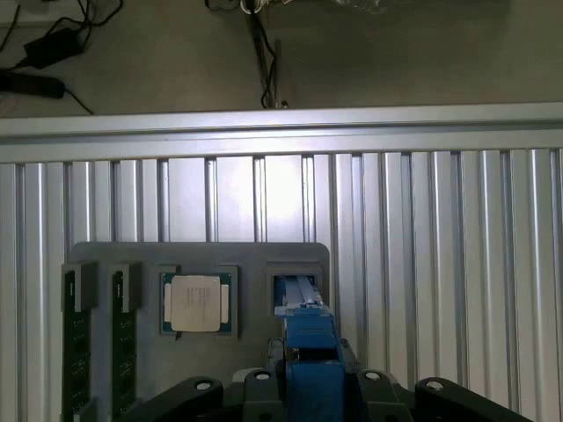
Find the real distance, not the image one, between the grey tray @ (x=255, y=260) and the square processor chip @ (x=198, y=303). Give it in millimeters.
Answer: 53
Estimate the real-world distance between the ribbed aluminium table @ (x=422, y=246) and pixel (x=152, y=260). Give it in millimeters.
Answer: 216
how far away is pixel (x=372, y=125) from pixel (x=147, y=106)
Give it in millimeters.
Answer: 1039
